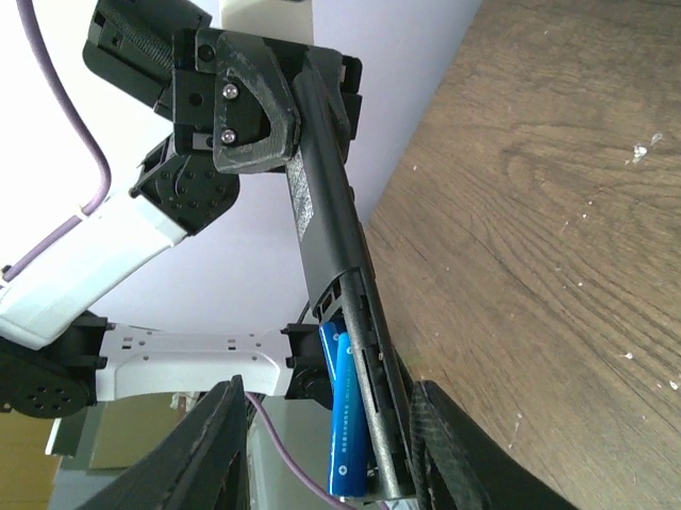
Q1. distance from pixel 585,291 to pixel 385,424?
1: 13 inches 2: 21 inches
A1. 1

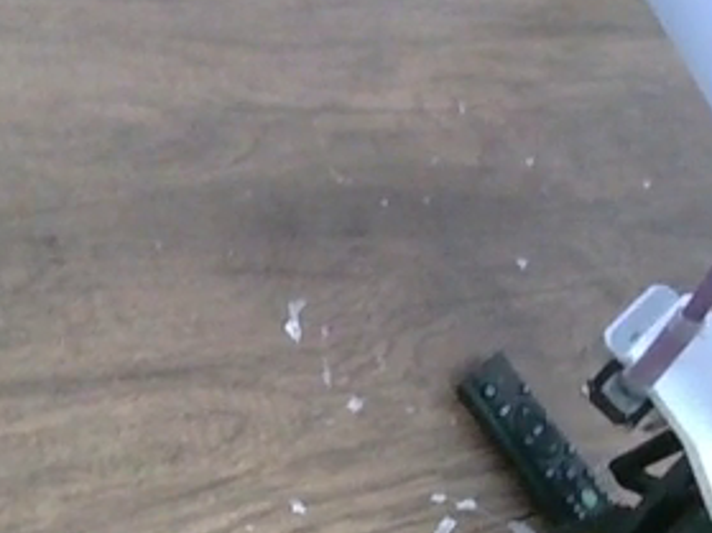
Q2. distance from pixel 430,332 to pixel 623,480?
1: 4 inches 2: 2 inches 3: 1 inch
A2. 1

